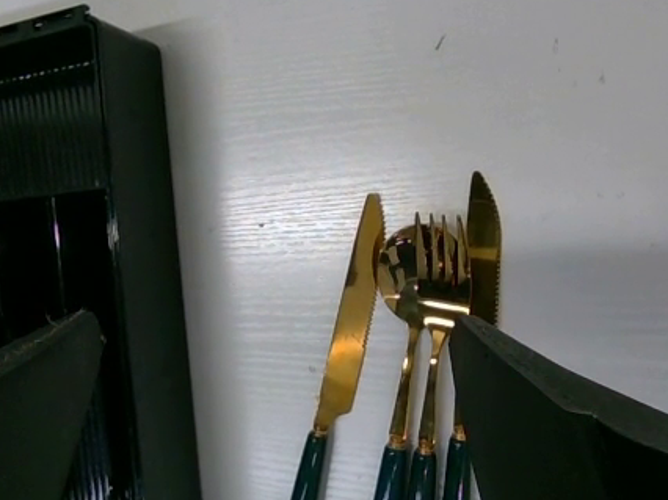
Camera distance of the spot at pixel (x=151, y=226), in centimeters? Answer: 29.1 centimeters
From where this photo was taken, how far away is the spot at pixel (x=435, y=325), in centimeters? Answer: 27.1 centimeters
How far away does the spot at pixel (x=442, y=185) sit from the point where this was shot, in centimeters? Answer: 27.3 centimeters
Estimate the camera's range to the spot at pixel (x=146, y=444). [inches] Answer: 10.9 inches
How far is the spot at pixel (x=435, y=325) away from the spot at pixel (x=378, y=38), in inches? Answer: 5.1 inches
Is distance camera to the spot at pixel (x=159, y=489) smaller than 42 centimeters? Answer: Yes
